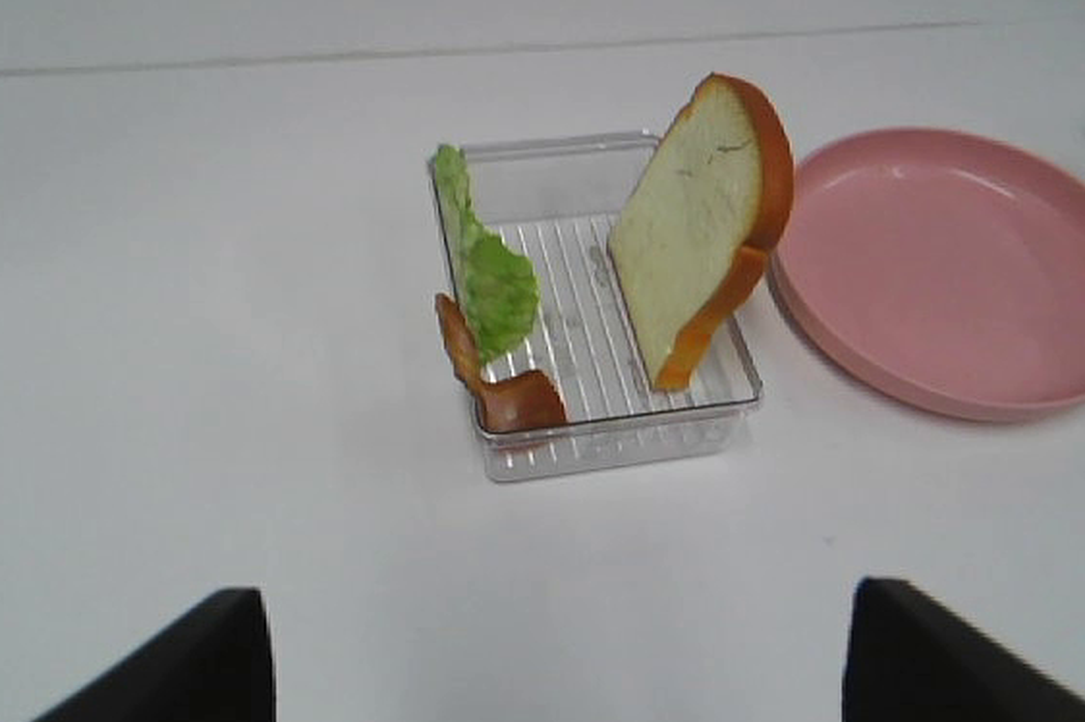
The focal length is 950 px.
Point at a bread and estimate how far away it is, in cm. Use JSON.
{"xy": [703, 219], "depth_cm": 44.1}
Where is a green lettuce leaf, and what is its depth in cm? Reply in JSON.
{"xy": [497, 282], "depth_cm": 51.5}
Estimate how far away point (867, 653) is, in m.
0.113
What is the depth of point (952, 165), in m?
0.586
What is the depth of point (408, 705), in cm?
38.8
